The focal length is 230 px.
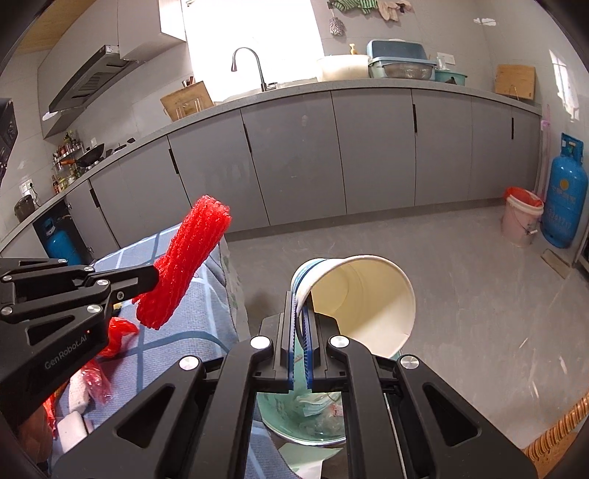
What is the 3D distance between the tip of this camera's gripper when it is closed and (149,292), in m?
0.103

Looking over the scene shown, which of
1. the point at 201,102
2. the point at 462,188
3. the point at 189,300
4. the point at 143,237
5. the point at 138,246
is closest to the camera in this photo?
the point at 189,300

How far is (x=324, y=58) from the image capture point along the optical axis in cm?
78.5

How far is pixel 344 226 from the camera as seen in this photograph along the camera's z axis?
123.9cm

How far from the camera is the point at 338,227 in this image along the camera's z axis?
1245mm

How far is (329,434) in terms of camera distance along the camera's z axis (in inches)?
11.52

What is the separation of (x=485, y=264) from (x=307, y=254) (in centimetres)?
88.0

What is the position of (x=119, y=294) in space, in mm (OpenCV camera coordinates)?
(-98, 29, 96)

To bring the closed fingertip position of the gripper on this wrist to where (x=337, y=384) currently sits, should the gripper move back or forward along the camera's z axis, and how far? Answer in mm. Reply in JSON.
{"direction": "back", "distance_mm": 63}

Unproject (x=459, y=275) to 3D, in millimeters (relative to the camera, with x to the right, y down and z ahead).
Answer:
(697, 141, 775)

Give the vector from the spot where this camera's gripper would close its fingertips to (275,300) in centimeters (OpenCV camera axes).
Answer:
(-8.1, 20.2, 77.4)

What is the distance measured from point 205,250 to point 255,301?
32.19 inches

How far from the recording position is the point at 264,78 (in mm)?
1172

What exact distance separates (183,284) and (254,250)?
109.1cm

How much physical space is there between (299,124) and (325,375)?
1.047m

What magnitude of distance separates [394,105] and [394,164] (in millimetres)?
299

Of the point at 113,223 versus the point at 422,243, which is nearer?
the point at 422,243

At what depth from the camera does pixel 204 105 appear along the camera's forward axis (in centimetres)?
124.3

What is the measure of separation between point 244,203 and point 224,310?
3.049 feet

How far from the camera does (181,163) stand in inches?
41.09

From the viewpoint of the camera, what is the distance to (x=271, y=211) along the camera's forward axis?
1197 mm

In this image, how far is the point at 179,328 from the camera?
22.4cm

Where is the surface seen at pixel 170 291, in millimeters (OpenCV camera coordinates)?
(-87, 35, 140)

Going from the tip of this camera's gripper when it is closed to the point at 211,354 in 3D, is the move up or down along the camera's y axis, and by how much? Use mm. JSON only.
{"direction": "down", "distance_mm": 80}

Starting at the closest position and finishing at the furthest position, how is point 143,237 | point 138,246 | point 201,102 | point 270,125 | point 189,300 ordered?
point 189,300 < point 138,246 < point 270,125 < point 201,102 < point 143,237

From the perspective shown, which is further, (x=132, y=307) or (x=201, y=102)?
(x=201, y=102)

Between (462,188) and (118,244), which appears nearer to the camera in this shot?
(462,188)
